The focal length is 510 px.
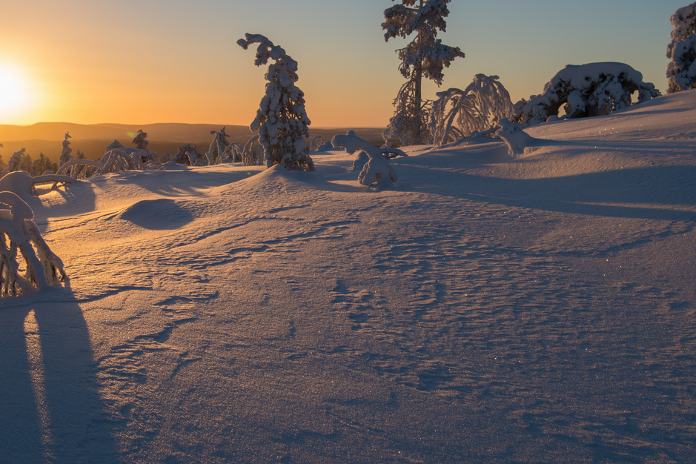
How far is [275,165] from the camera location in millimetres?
9728

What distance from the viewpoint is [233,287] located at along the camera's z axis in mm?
4196

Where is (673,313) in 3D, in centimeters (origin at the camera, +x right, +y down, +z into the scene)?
(212, 51, 342)

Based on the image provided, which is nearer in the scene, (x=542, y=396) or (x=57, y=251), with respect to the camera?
(x=542, y=396)

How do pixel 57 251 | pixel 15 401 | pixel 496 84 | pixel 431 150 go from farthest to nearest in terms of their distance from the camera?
1. pixel 496 84
2. pixel 431 150
3. pixel 57 251
4. pixel 15 401

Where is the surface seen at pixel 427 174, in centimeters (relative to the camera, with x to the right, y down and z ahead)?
(132, -99, 852)

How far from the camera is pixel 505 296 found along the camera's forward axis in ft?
12.7

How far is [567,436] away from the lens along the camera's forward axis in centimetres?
237

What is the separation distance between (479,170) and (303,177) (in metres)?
3.01

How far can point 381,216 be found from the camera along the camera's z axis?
19.9ft

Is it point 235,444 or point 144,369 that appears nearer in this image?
point 235,444

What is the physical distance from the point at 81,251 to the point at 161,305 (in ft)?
9.35

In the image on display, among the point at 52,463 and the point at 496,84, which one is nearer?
the point at 52,463

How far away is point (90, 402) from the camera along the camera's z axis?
98.4 inches

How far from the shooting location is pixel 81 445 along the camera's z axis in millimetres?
2200

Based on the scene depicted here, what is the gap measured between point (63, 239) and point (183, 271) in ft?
10.4

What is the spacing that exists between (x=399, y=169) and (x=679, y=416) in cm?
691

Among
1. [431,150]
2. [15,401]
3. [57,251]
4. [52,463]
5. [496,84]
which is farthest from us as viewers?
[496,84]

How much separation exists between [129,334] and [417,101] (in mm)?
20668

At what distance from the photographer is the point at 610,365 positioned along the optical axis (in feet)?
9.53

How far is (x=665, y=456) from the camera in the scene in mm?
2248

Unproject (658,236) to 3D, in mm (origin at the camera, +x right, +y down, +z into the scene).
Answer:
(2759, 16, 4612)

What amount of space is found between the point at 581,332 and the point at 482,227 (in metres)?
2.26
